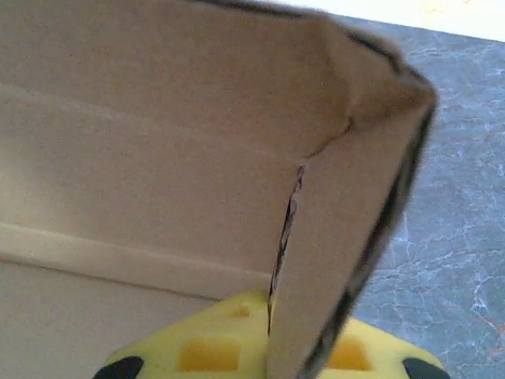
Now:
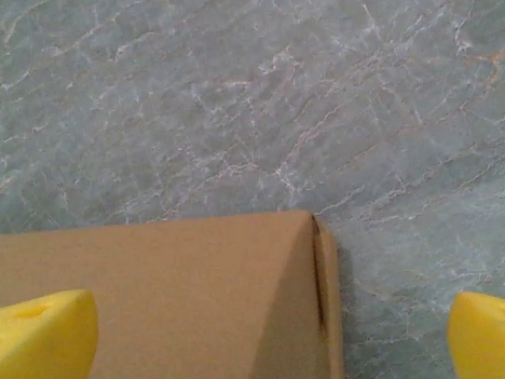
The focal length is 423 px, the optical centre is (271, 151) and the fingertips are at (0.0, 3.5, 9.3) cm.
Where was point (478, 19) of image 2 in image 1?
[499, 284]
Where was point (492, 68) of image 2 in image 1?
[498, 341]
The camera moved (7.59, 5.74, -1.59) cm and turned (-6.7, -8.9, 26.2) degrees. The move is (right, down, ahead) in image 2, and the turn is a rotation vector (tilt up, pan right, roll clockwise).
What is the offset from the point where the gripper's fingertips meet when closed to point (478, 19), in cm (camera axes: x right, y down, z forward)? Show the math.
Same point in image 1: (499, 284)
Lens distortion: small
Corrected for the turn = (499, 284) rotated by (6.7, 8.9, -26.2) degrees = (615, 105)
Shift in x = 615 - 478 = 137 px
Pixels from centre = 615 - 271 = 344 px
Depth = (focal length × move right - pixels from centre × move ahead) / shift = (423 × 7.59 - 344 × (-1.59)) / 137 = (3210.57 - (-546.96)) / 137 = 3757.53 / 137 = 27.4 cm
Right of the camera = (x - centre x) × depth / focal length = (478 - 271) × 27.4 / 423 = 13.4 cm
Down from the camera = (y - centre y) × depth / focal length = (19 - 151) × 27.4 / 423 = -8.6 cm
From the fingertips = (right, down, depth) - fingertips = (13.4, -8.6, 27.4) - (0.0, 3.5, 9.3) = (13.4, -12.1, 18.1) cm
Between the fingers? no
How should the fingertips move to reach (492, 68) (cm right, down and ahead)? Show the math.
Same point in image 1: (498, 341)
Lens distortion: small
Corrected for the turn = (498, 341) rotated by (6.7, 8.9, -26.2) degrees = (638, 161)
Shift in x = 638 - 492 = 146 px
Pixels from centre = 638 - 271 = 367 px
Depth = (focal length × move right - pixels from centre × move ahead) / shift = (423 × 7.59 - 367 × (-1.59)) / 146 = (3210.57 - (-583.53)) / 146 = 3794.1 / 146 = 26.0 cm
Right of the camera ≈ 13.7 cm
Down from the camera ≈ -5.2 cm
From the fingertips = (right, down, depth) - fingertips = (13.7, -5.2, 26.0) - (0.0, 3.5, 9.3) = (13.7, -8.7, 16.7) cm
Between the fingers? no
